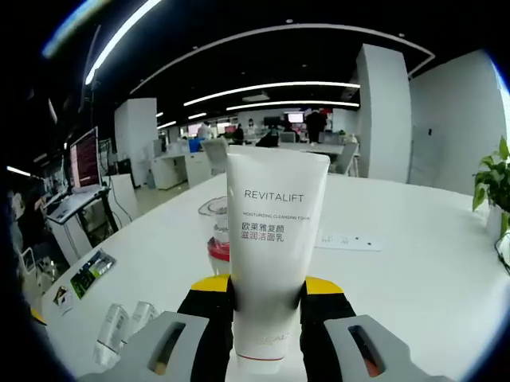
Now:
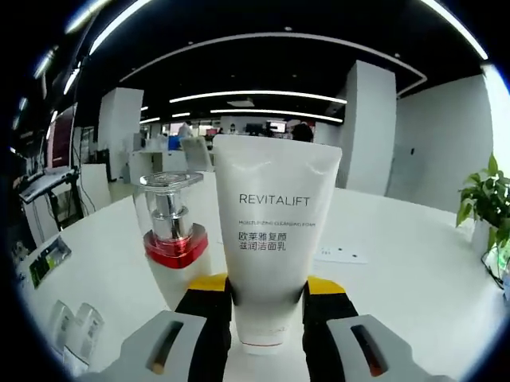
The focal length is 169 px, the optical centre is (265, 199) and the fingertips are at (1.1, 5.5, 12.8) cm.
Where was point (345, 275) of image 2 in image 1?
[358, 264]
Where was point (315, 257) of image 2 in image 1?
[331, 246]
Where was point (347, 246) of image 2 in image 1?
[363, 234]
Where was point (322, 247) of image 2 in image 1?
[339, 236]
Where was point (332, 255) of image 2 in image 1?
[349, 244]
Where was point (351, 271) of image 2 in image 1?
[364, 259]
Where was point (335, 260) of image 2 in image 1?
[352, 248]
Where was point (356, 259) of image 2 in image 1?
[371, 247]
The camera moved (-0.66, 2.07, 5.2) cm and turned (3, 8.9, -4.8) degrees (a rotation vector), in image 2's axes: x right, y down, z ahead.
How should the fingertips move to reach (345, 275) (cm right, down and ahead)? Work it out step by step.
Same point in image 1: (358, 264)
Lens distortion: too large to triangulate
Depth ≈ 23.8 cm
Right of the camera ≈ 13.2 cm
Down from the camera ≈ 12.6 cm
Offset = (right, down, depth) − fingertips = (13.2, 12.6, 23.8) − (1.1, 5.5, 12.8) = (12.1, 7.1, 11.0) cm
If I closed now, would that point be between the fingertips? no
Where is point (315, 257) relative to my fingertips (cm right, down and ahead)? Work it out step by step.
Same point in image 1: (331, 246)
Lens distortion: too large to triangulate
Depth ≈ 28.6 cm
Right of the camera ≈ 9.1 cm
Down from the camera ≈ 10.5 cm
Offset = (right, down, depth) − fingertips = (9.1, 10.5, 28.6) − (1.1, 5.5, 12.8) = (8.0, 5.0, 15.8) cm
If I closed now, would that point be between the fingertips? no
